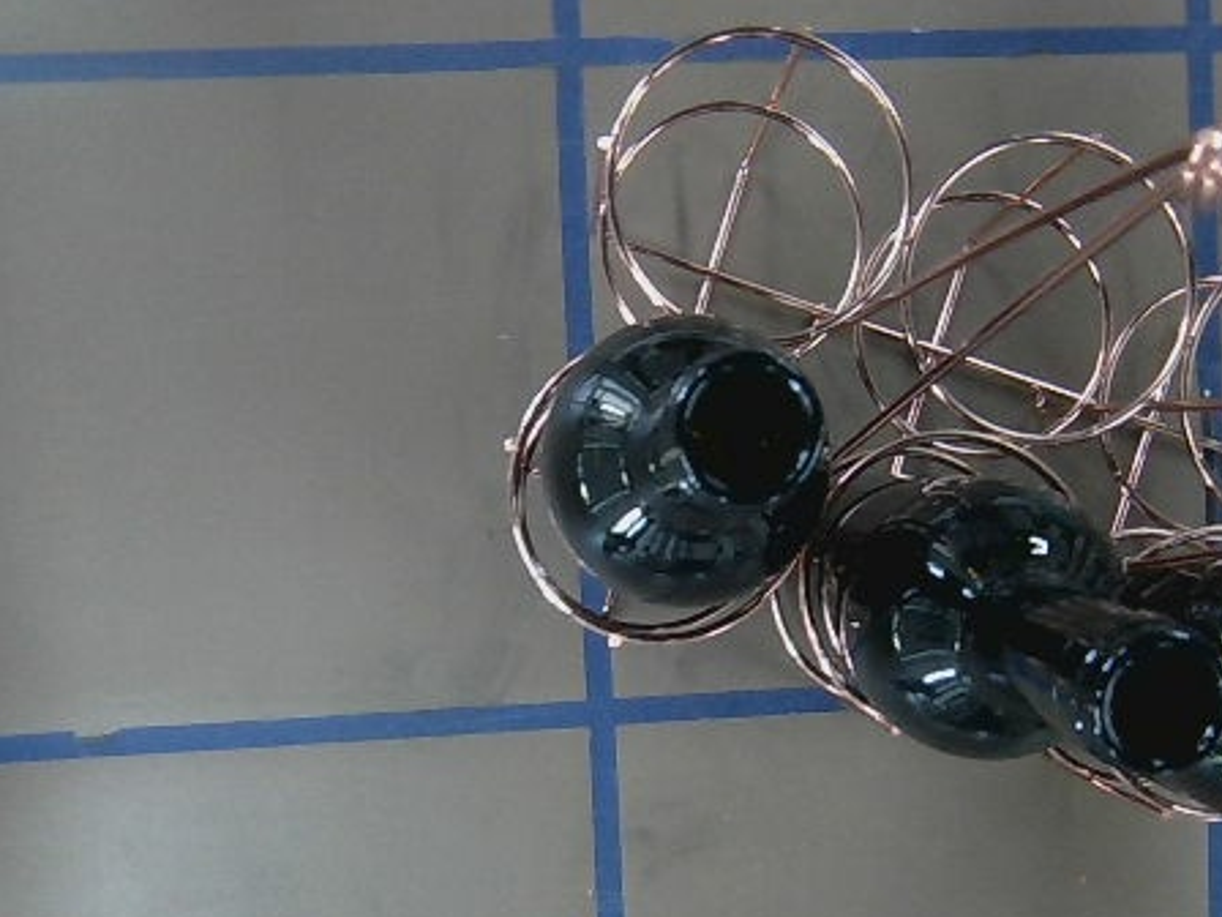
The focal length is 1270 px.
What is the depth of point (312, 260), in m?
0.45
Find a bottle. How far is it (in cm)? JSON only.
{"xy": [683, 459], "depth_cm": 21.4}
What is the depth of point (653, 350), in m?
0.29
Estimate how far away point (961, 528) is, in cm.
31.4
